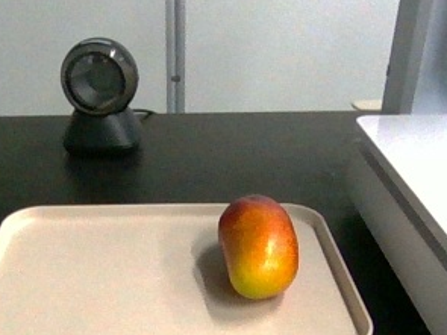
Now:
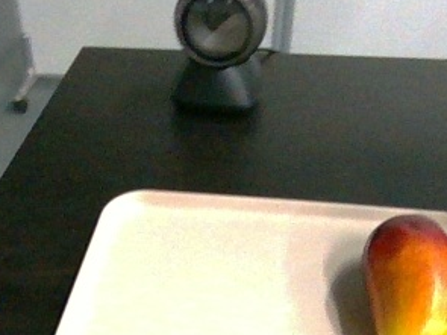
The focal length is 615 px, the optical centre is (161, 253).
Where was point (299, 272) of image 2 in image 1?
[171, 252]
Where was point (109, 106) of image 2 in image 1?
[9, 155]
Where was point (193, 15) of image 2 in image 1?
[76, 75]
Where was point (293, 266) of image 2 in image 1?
[166, 249]
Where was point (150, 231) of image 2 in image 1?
[45, 236]
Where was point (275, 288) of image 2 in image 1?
[151, 265]
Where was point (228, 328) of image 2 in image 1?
[112, 293]
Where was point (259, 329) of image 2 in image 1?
[138, 292]
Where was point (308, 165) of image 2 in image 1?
[179, 185]
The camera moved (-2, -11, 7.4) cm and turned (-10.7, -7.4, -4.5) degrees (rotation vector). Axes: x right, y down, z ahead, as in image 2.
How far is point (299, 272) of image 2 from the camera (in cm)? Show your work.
Same point in image 1: (171, 252)
Lens distortion: small
With the camera's turn undone = (171, 252) rotated by (10.7, 7.4, 4.5) degrees = (257, 139)
Disparity in y = 139 - 272 = -133 px
Pixels from centre = 139 - 253 = -114 px
Depth = (focal length * move down - pixels from centre * move ahead) / disparity = (615 * (-11) - (-114) * 7.4) / (-133) = (-6765 - (-843.6)) / (-133) = -5921.4 / (-133) = 44.5 cm
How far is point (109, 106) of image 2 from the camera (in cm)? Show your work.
Same point in image 1: (9, 155)
Lens distortion: small
With the camera's turn undone = (9, 155) rotated by (10.7, 7.4, 4.5) degrees = (99, 27)
Disparity in y = 27 - 106 = -79 px
Pixels from centre = 27 - 253 = -226 px
Depth = (focal length * move down - pixels from centre * move ahead) / disparity = (615 * (-11) - (-226) * 7.4) / (-79) = (-6765 - (-1672.4)) / (-79) = -5092.6 / (-79) = 64.5 cm
